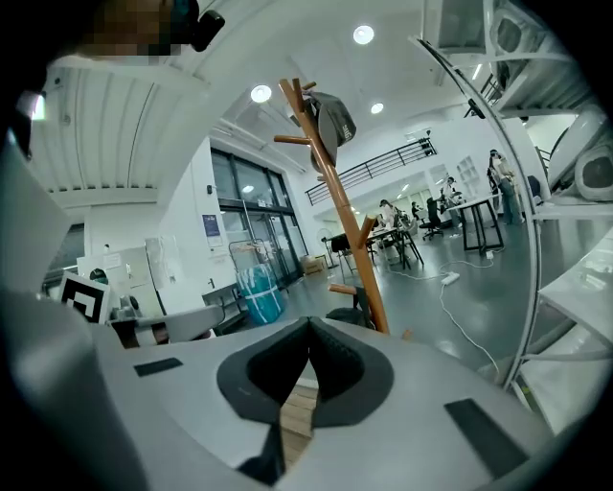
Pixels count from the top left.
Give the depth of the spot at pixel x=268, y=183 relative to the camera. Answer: approximately 496.6 centimeters
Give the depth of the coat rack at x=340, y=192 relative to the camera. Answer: approximately 30.2 centimeters
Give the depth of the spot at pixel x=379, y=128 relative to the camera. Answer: approximately 456.2 centimeters
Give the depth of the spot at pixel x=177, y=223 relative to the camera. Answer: approximately 192.3 centimeters
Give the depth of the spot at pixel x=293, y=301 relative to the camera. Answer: approximately 273.0 centimeters
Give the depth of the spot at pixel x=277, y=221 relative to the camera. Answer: approximately 473.0 centimeters
